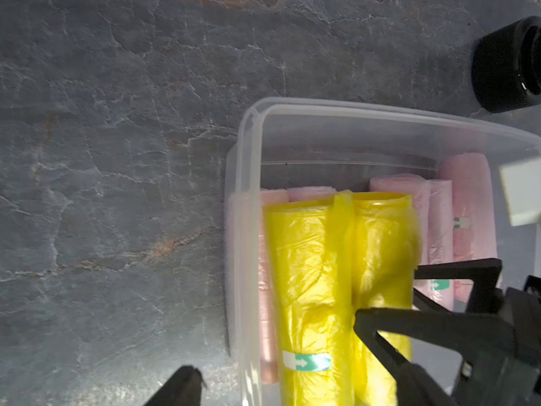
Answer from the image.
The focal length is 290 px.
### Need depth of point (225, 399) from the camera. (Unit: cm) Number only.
23.6

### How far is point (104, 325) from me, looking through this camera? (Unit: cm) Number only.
20.3

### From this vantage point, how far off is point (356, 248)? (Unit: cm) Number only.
17.0

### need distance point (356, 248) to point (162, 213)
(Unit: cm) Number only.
13.7

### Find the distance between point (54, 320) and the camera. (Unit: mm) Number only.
193

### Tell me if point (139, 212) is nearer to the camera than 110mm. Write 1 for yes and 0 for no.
0

